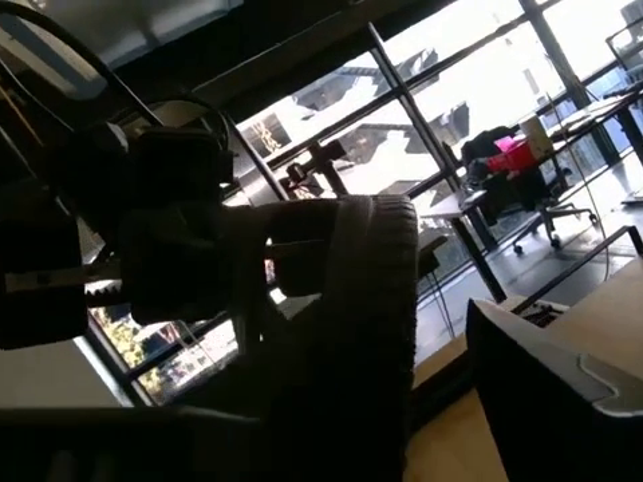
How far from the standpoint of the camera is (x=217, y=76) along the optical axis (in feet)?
11.073

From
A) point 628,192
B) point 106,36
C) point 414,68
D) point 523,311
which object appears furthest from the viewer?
point 414,68

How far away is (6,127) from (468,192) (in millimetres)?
3035

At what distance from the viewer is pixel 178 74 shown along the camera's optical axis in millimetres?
3335

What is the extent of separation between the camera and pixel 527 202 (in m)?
2.812

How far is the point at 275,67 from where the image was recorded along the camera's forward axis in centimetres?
348.8

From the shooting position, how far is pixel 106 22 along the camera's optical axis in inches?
106.44

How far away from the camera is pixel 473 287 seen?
327.7 cm

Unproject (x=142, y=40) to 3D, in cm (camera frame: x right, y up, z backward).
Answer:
(-118.7, 133.9, -302.2)

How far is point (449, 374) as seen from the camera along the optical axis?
27.33 inches

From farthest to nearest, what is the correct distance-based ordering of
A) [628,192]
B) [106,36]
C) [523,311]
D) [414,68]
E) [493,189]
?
[414,68] → [628,192] → [106,36] → [493,189] → [523,311]

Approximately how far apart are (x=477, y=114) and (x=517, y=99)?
42.1cm

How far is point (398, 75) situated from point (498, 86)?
3.054 feet

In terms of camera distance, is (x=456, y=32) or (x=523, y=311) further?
(x=456, y=32)

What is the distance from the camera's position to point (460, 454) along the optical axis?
20.62 inches

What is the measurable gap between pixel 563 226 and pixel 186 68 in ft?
10.392

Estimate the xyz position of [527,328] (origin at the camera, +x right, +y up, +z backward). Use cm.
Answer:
(4.1, -1.7, -8.2)

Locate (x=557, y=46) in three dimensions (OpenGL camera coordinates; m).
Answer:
(2.148, 1.777, -3.745)

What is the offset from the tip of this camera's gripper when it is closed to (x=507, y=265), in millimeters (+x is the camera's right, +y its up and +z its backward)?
(1475, -180, -3266)

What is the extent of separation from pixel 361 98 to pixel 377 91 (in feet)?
0.495

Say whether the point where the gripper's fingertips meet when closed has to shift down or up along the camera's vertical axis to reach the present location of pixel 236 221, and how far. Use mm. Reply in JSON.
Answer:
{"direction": "up", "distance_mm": 30}

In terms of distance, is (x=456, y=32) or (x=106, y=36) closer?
(x=106, y=36)

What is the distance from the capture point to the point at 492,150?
2.720m

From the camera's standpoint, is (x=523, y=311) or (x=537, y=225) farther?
(x=537, y=225)

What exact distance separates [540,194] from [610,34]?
217.2 centimetres

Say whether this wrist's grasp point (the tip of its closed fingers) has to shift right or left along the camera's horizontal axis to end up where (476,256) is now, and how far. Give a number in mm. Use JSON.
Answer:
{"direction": "right", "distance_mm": 1101}

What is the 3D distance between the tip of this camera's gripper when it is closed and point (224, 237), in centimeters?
15.4
